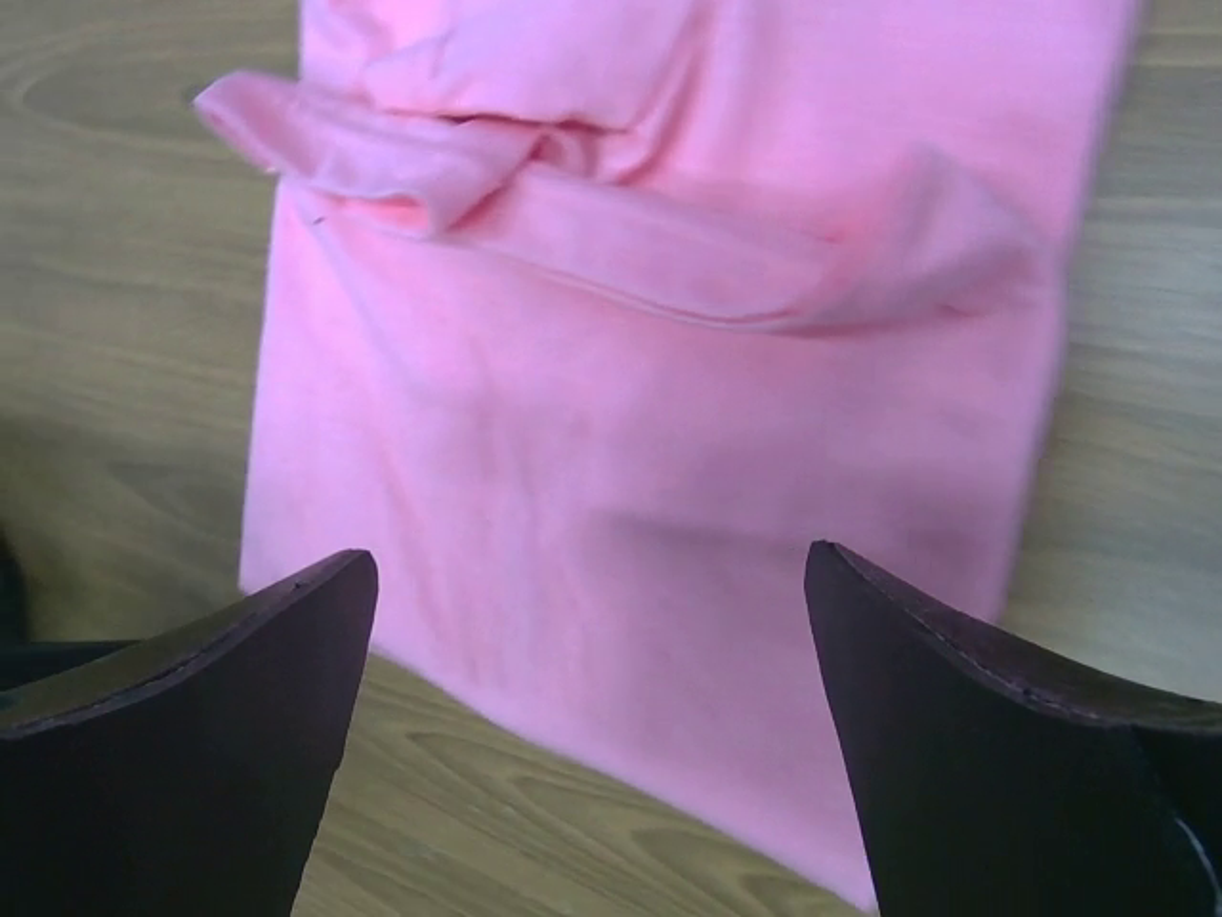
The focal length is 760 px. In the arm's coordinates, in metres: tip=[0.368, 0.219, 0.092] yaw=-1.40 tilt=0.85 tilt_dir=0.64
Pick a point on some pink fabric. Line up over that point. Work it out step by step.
Pink fabric: pixel (659, 295)
Going straight down, the gripper lands at: (704, 503)
Offset right in the image ≈ -0.012 m
Offset up in the image ≈ 0.056 m
Image right, in the arm's axes = (cos(yaw), sin(yaw)) = (cos(-1.40), sin(-1.40)) = (0.170, -0.985)
Image up, in the arm's axes = (-sin(yaw), cos(yaw)) = (0.985, 0.170)
Move = offset right × image right + offset up × image up = -0.012 × (0.170, -0.985) + 0.056 × (0.985, 0.170) = (0.053, 0.021) m
Goal = tip + move = (0.368, 0.219) + (0.053, 0.021) = (0.421, 0.240) m
Distance to move = √(0.053² + 0.021²) = 0.057 m
Already lined up (within 0.02 m)? 0.057 ≥ 0.02, so no
